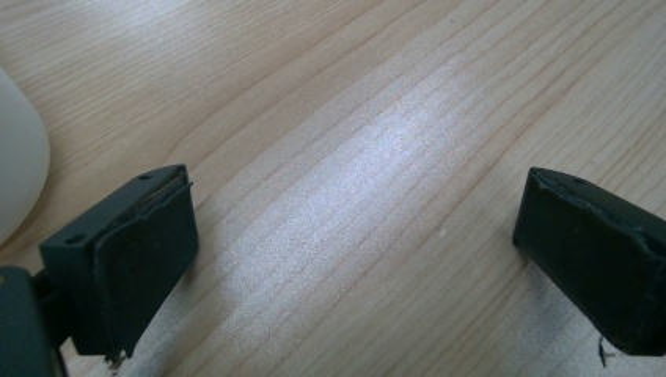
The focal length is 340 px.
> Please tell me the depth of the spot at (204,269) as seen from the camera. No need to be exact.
About 10cm
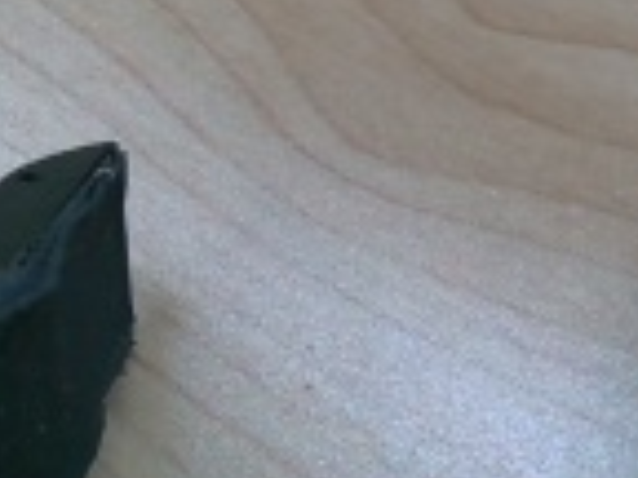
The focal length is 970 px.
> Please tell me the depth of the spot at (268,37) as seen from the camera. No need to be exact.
About 13cm
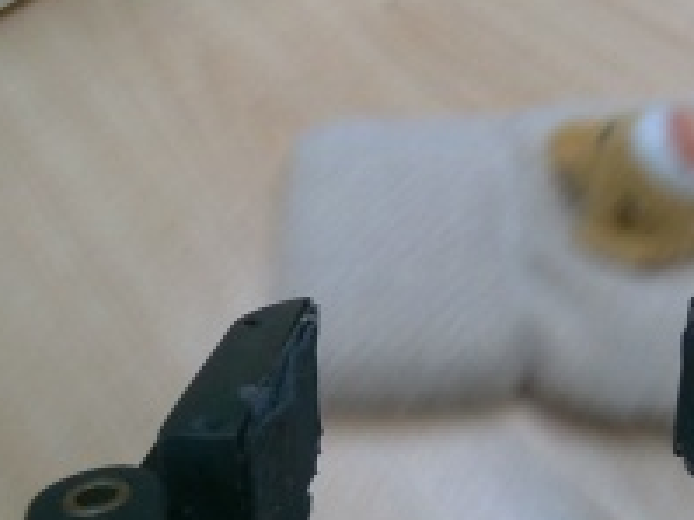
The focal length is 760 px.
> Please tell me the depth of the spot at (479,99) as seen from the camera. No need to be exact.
About 21cm
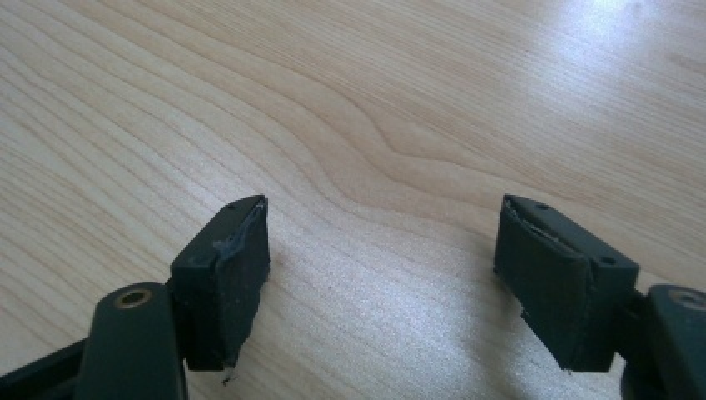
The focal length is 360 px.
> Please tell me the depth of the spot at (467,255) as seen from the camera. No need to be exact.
About 12cm
